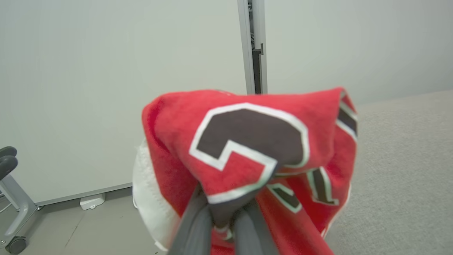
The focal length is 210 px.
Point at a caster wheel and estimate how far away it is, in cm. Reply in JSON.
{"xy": [16, 245], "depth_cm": 71.3}
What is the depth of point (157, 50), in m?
0.619
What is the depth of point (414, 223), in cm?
22.0
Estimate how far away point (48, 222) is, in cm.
83.3
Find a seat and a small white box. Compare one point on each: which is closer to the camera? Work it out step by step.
Seat: pixel (425, 194), depth ≈ 24.4 cm
Small white box: pixel (92, 201), depth ≈ 86.8 cm
Comparison: 24.4 < 86.8
Closer: seat
